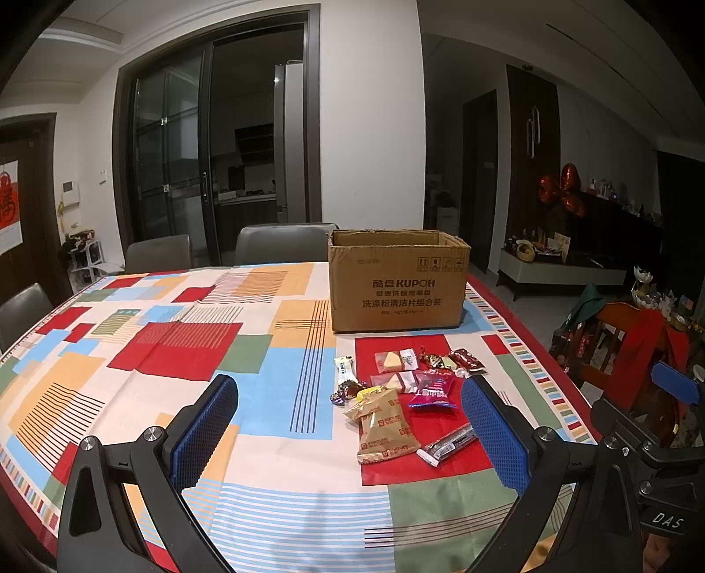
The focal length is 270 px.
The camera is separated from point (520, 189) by 2.087m.
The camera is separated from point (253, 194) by 3.372m.
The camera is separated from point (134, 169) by 1.373m.
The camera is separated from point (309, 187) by 1.444m.
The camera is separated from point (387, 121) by 1.271m.
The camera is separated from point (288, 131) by 1.446m.
